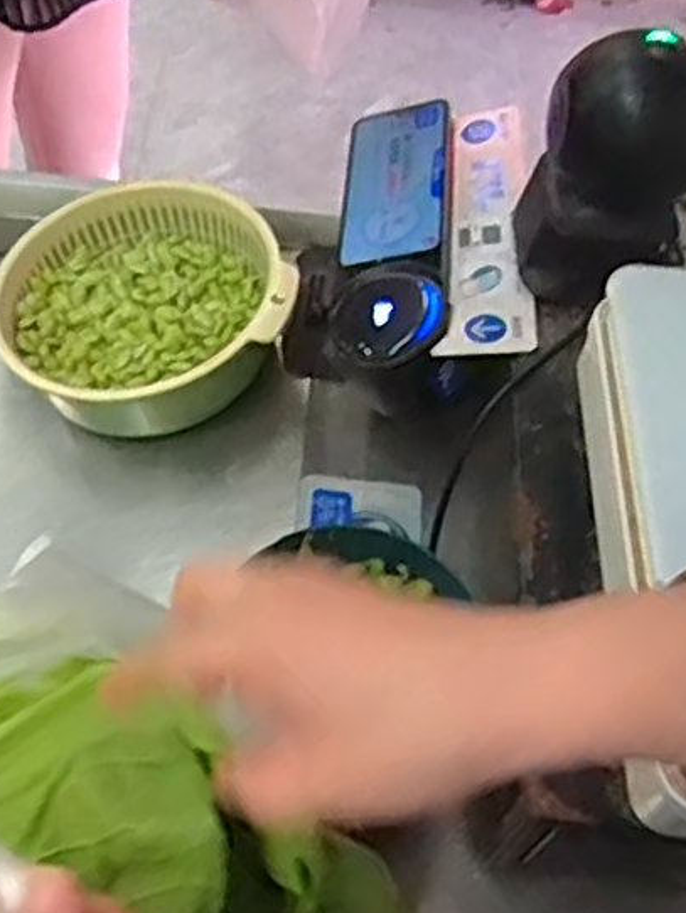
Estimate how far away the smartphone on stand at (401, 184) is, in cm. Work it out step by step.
Opposite edges: (399, 108), (394, 261)
Real size: about 10.9 cm
Apparent size = sqrt((399 - 394)^2 + (261 - 108)^2) = 153 px
Focal length: about 1020 px
Distance from the camera = focal length * real size / apparent size = 1020 * 10.9 / 153 = 72.7 cm
